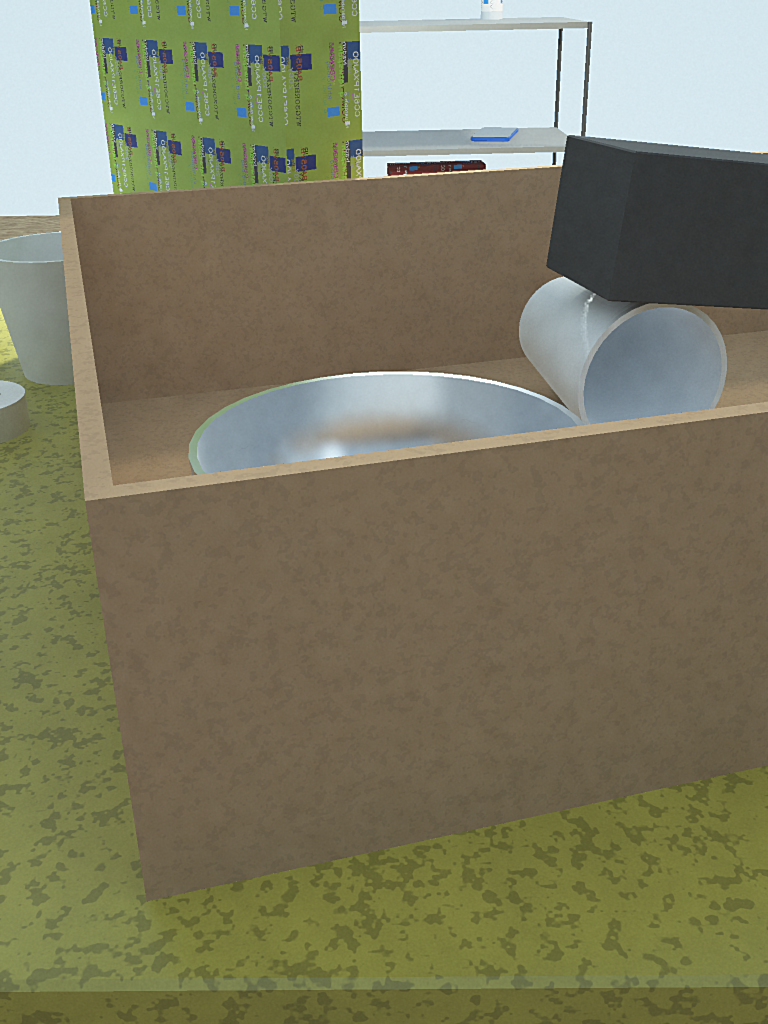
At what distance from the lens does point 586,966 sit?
27.2cm

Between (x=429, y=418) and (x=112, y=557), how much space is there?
24.4 cm

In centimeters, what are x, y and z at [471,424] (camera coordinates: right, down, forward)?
(3.8, -3.8, 46.7)

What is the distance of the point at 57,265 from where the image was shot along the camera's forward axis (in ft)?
2.073

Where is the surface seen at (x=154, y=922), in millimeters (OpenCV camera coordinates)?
(-61, 108, 288)

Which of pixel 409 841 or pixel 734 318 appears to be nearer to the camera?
pixel 409 841

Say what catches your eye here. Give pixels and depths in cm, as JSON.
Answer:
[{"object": "cup", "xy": [630, 359], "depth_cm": 60.6}]

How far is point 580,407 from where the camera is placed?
1.729ft

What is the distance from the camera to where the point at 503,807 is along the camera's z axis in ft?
1.037

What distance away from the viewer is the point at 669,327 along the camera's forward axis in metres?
0.568

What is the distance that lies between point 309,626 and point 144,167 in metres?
0.542

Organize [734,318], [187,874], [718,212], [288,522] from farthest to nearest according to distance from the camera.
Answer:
1. [734,318]
2. [718,212]
3. [187,874]
4. [288,522]

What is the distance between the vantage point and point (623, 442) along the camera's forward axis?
274 mm

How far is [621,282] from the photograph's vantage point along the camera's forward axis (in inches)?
19.54

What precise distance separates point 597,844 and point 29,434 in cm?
41.3

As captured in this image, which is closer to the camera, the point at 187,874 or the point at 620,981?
the point at 620,981

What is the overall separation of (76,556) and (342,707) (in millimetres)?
226

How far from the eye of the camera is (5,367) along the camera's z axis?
2.326 ft
